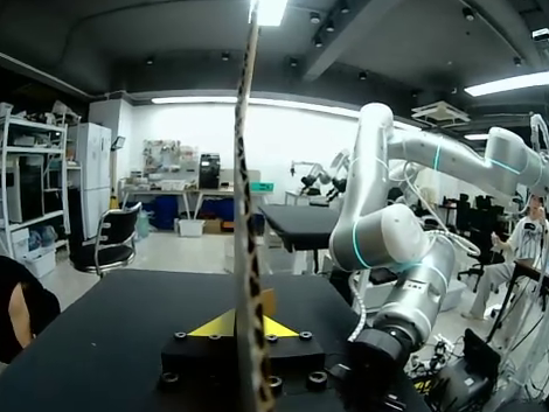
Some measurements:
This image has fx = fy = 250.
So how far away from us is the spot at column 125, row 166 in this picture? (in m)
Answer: 4.242
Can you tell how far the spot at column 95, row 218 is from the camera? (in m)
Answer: 3.292
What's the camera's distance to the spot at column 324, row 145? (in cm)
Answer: 488.5
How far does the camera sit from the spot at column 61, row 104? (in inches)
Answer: 95.1
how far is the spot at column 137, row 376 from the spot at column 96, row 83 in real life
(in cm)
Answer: 511.1
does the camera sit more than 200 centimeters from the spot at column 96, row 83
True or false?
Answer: True
